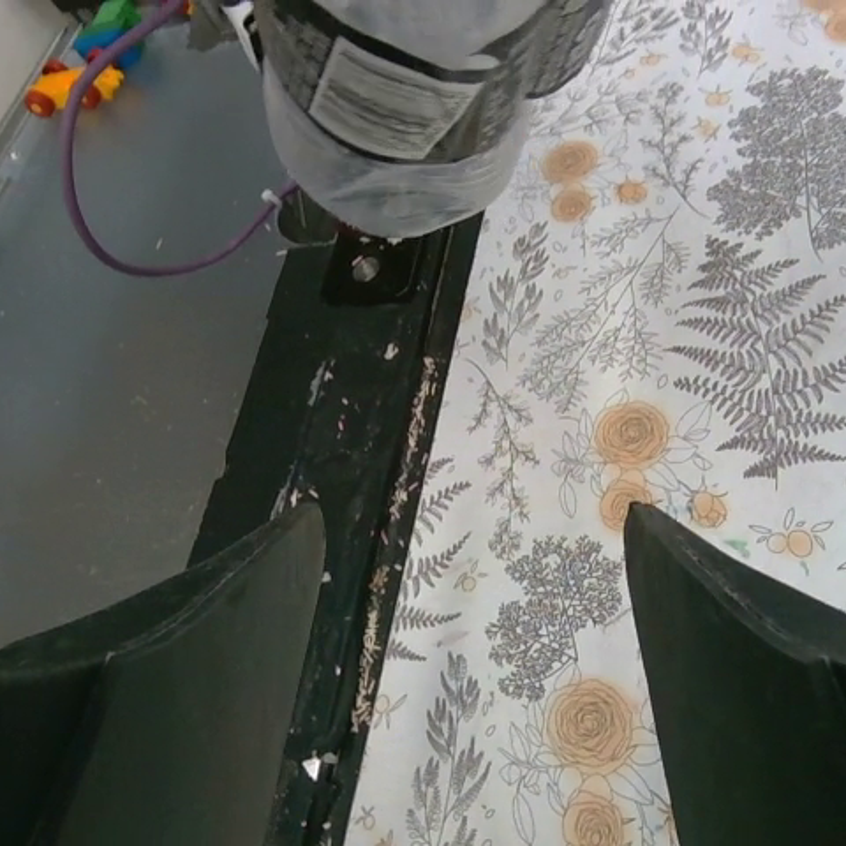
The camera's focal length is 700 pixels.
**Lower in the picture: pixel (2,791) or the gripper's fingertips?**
pixel (2,791)

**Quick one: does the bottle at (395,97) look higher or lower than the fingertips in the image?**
higher

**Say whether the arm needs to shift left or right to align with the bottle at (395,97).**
left

